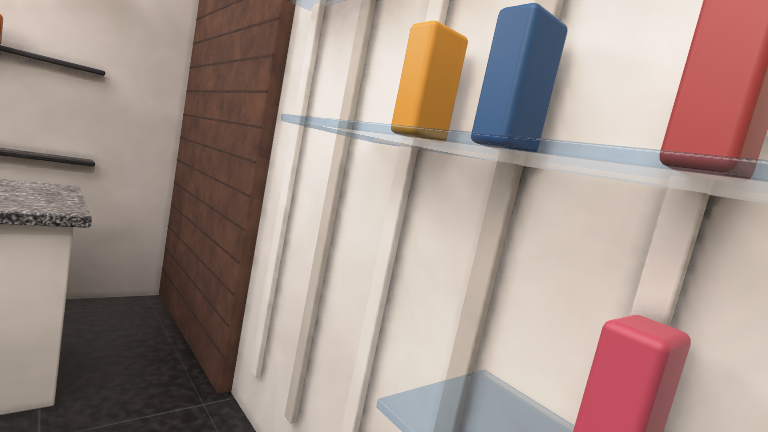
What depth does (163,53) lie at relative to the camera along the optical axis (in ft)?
9.043

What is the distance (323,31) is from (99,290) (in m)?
2.399

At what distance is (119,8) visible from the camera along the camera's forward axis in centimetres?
256.0

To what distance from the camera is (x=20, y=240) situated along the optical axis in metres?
1.577

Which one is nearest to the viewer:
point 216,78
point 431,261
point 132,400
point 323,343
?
point 431,261

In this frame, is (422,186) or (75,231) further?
(75,231)

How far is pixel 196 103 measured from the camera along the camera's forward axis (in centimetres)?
268.9

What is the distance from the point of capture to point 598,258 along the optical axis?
80.9 cm

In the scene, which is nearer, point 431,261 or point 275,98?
point 431,261

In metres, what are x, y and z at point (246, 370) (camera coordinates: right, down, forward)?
(-0.655, 0.736, 1.992)

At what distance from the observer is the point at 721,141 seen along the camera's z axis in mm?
533

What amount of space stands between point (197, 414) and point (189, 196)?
4.378 ft

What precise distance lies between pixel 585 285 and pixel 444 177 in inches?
17.76

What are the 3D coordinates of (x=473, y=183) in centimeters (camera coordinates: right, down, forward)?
(22.5, -8.2, 105.0)

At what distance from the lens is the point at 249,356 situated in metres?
1.977

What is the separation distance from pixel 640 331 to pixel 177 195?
9.556 ft

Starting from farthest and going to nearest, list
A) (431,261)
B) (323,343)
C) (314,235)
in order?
1. (314,235)
2. (323,343)
3. (431,261)

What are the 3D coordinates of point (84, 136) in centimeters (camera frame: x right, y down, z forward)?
(-185.8, -49.3, 259.5)

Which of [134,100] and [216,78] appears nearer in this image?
[216,78]

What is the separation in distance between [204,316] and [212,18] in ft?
5.841

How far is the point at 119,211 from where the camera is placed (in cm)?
280.4

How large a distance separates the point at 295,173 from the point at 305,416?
94.7 centimetres

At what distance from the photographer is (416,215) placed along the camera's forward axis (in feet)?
3.924
